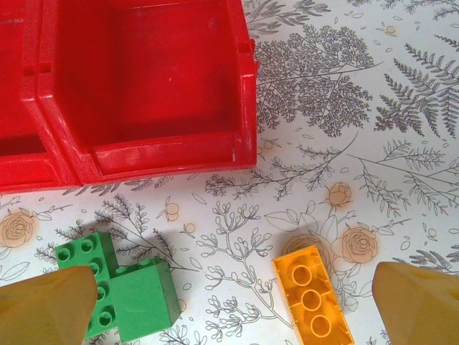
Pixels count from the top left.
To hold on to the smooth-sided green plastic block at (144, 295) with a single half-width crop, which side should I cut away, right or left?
right

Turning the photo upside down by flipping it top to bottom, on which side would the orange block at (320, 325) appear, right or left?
right

